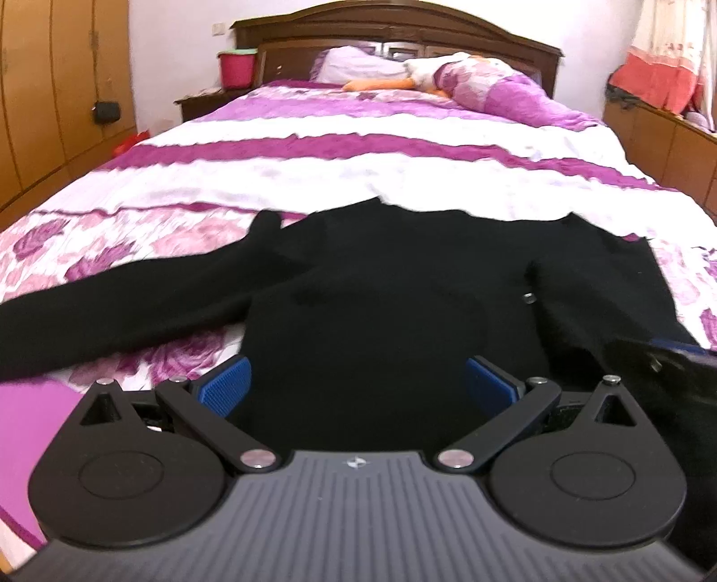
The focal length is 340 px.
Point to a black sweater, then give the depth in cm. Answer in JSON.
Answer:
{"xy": [381, 291], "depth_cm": 25.9}

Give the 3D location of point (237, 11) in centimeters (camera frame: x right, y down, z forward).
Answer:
(-79.1, -176.5, 155.6)

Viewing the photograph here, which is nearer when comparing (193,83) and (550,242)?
(550,242)

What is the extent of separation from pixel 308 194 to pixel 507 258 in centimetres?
25.0

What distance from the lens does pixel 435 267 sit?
0.289 m

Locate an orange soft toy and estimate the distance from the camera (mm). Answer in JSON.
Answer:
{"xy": [376, 84], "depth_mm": 1376}

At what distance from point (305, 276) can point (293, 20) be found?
2111mm

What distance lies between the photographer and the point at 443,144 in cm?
64.1

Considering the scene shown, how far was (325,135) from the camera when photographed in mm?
666

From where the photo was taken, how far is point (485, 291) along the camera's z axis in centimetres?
26.5

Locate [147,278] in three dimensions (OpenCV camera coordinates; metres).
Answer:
(-0.179, -0.002, 0.245)

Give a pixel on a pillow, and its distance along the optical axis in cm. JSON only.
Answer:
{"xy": [353, 64], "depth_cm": 159.8}

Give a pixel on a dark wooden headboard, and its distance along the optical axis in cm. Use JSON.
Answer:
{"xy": [395, 32], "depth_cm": 162.6}

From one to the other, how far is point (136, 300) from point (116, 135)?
2.450 metres

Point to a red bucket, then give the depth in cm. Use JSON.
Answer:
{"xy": [235, 67], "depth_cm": 162.3}

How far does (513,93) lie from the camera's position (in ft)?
2.978

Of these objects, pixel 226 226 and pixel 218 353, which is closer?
pixel 218 353

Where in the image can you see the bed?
(358, 148)

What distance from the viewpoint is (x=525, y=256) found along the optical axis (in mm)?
310

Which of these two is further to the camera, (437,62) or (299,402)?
(437,62)

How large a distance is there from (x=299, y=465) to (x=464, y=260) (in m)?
0.271

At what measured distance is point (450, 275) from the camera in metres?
0.282

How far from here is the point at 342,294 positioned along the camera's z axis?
0.826ft
